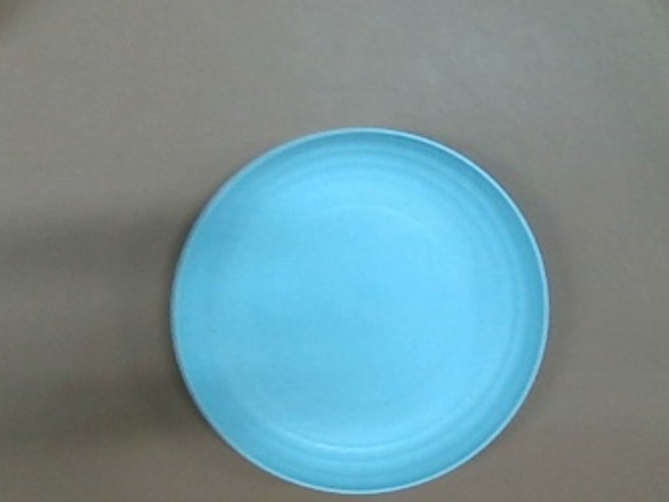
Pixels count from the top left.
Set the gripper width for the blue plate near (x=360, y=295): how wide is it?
Around 20.5 cm across.
